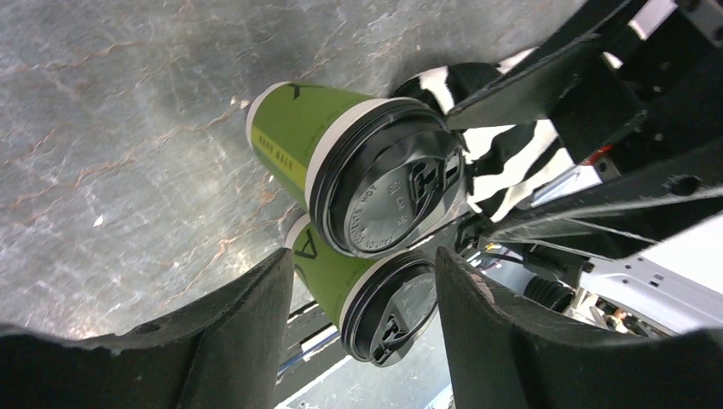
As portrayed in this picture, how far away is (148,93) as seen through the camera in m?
0.202

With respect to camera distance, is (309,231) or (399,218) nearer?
(399,218)

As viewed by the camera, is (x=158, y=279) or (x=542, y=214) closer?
(x=542, y=214)

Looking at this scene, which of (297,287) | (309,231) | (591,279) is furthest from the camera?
(591,279)

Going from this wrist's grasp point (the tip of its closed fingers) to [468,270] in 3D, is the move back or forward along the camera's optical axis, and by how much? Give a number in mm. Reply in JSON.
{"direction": "back", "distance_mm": 38}

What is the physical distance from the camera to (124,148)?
206 millimetres

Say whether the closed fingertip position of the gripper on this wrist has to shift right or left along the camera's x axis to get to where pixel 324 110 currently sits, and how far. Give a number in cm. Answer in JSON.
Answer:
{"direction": "left", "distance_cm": 2.0}

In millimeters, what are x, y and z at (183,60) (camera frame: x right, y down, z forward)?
(-103, -82, 206)

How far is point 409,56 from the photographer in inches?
12.41

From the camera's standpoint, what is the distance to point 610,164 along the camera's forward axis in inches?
8.31

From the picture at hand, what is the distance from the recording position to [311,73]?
26.2 cm

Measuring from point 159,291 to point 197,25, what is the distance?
0.581 feet

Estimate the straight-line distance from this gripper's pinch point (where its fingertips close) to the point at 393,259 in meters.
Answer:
0.098

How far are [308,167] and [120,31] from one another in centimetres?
11.7

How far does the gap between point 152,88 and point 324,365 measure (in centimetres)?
34.6

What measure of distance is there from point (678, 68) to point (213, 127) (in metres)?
0.255

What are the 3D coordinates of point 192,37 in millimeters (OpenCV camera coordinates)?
(-98, -94, 204)

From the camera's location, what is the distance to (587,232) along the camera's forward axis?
19.2cm

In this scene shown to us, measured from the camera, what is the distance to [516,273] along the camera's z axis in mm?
747

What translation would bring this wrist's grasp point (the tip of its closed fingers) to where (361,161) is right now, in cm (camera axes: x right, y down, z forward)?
(-0.1, -3.8, 1.4)

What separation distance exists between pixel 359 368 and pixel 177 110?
40.1 centimetres

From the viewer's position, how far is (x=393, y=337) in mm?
266

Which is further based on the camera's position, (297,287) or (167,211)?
(297,287)

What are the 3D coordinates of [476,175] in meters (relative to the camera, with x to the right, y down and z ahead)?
(0.127, -0.035, 0.432)

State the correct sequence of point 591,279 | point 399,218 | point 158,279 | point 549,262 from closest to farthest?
point 399,218
point 158,279
point 591,279
point 549,262

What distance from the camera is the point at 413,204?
0.647 ft

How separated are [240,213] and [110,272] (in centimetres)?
8.8
